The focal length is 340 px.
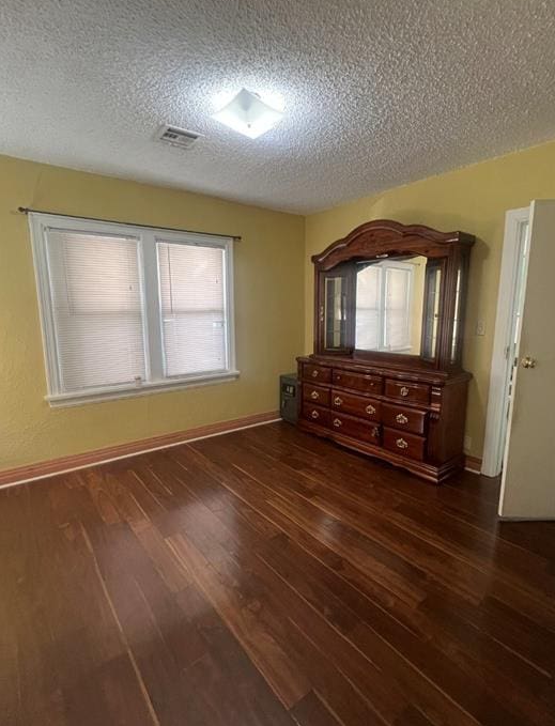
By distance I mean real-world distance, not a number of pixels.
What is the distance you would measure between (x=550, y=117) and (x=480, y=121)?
0.37m

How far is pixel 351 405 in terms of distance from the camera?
3.23 meters

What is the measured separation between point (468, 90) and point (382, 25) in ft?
2.22

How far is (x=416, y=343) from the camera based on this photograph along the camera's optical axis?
3.10 metres

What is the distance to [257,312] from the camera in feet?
12.8

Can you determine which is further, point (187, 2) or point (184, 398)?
point (184, 398)

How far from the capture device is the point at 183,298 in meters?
3.41

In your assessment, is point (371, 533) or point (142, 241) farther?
point (142, 241)

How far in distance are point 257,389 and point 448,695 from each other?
310cm

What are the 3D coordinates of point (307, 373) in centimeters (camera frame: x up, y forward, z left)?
(-12, 370, -32)

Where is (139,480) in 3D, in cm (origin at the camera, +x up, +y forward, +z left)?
(-94, 272, 109)

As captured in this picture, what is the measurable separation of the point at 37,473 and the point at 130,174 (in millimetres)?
2560

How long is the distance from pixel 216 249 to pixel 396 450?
8.50ft

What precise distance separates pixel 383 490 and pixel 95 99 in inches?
118

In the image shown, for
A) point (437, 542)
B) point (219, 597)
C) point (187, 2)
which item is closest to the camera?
point (187, 2)

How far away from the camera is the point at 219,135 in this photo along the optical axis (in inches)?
86.7

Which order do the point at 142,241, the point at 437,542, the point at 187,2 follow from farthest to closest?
1. the point at 142,241
2. the point at 437,542
3. the point at 187,2

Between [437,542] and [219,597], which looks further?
[437,542]

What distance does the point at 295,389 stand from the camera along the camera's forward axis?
3885 millimetres

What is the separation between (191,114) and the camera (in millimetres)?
1970

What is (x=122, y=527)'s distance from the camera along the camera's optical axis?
2136mm

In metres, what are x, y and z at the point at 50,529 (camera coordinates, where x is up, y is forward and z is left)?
(-1.04, 2.12, 1.41)

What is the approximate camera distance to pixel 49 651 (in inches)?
53.2
